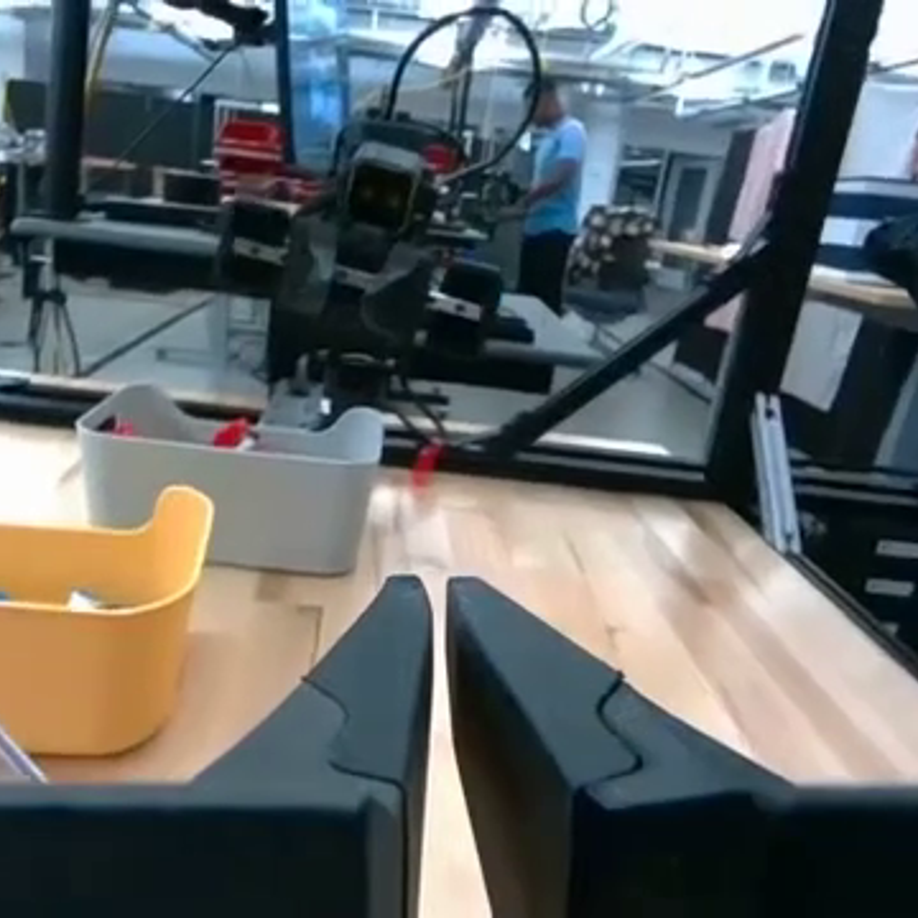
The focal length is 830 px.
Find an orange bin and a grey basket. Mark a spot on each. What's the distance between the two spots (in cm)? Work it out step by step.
Orange bin: pixel (70, 674), depth ≈ 32.3 cm
Grey basket: pixel (291, 485), depth ≈ 51.1 cm
Difference across the image ≈ 9.9 cm
Depth difference = 51.1 − 32.3 = 18.8 cm
Total distance = √(difference across the image² + depth difference²) = √(9.9² + 18.8²) = 21.2 cm
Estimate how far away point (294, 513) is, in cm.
51.9
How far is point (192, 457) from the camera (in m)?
0.51
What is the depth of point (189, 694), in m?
0.40
